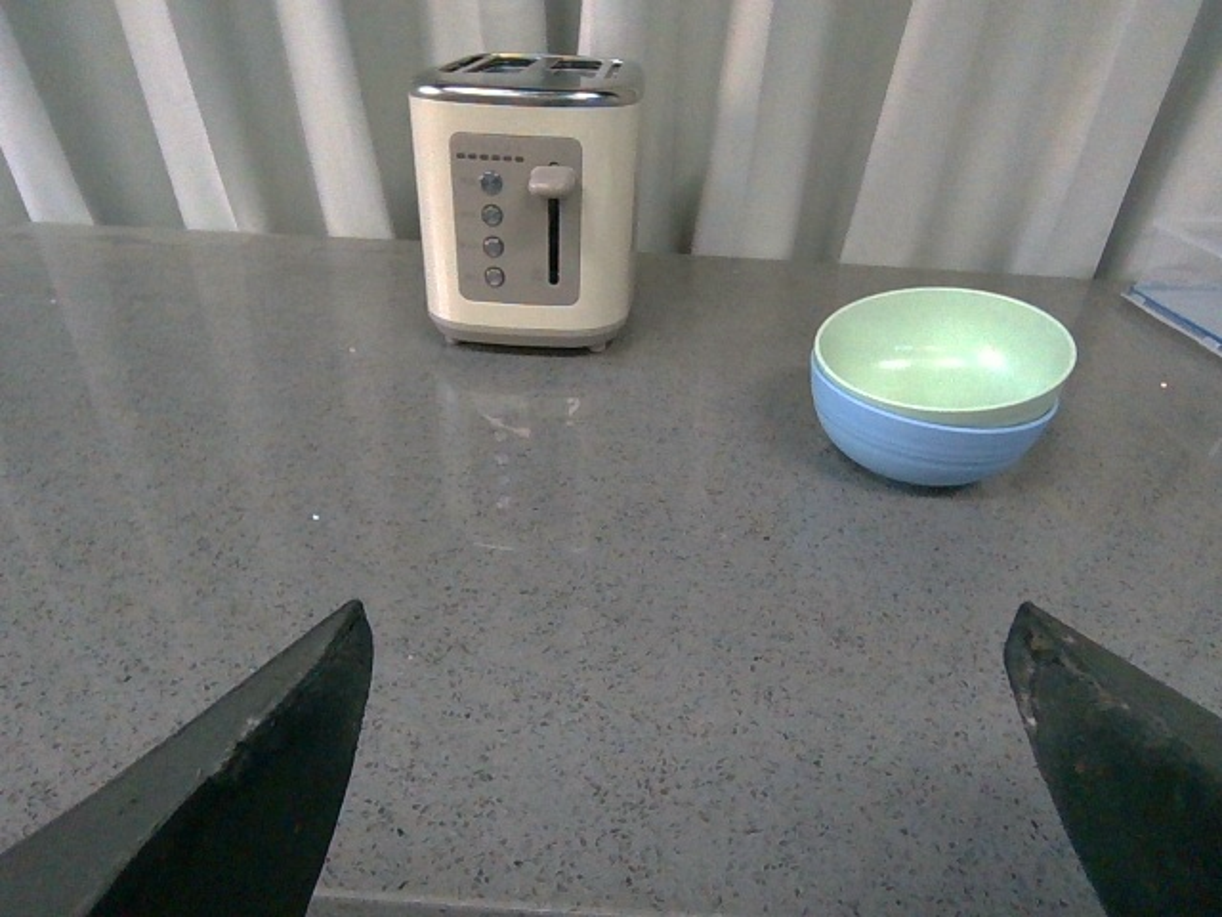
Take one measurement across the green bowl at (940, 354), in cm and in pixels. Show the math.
True size ~ 13.1 cm
Edges: (816, 339), (1070, 371)
Size in the image = sqrt((1070 - 816)**2 + (371 - 339)**2) = 256 px
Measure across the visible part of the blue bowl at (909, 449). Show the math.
True size ~ 10.9 cm
Edges: (815, 411), (1025, 451)
Size in the image = sqrt((1025 - 815)**2 + (451 - 411)**2) = 214 px
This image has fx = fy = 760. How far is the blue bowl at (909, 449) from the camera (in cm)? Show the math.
Depth = focal length * true size / size in the image = 760 * 10.9 / 214 = 38.7 cm
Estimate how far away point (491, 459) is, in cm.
43.8
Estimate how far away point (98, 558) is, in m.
0.352
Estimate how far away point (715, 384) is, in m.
0.531
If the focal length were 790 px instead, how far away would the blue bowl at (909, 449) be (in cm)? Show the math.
Depth = focal length * true size / size in the image = 790 * 10.9 / 214 = 40.2 cm
